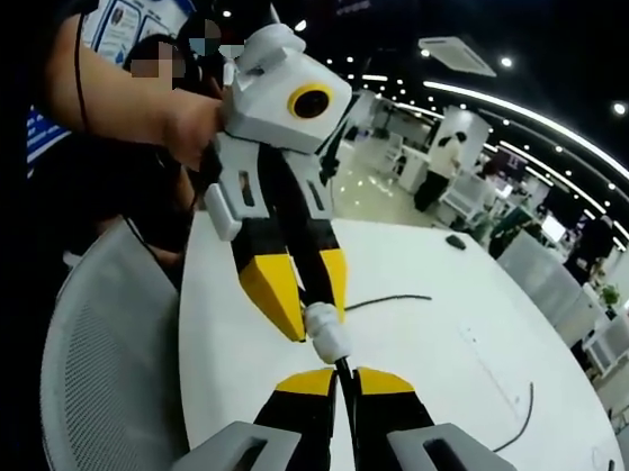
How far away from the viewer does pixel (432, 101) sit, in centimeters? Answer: Pixel (432, 101) sits about 491.5 cm away.
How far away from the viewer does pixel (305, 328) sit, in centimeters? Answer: Pixel (305, 328) sits about 11.9 cm away.
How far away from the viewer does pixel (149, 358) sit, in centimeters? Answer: Pixel (149, 358) sits about 23.4 cm away.
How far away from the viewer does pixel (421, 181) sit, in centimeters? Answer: Pixel (421, 181) sits about 400.7 cm away.
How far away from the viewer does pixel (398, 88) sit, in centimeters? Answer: Pixel (398, 88) sits about 505.6 cm away.
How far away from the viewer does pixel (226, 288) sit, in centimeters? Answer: Pixel (226, 288) sits about 41.0 cm away.
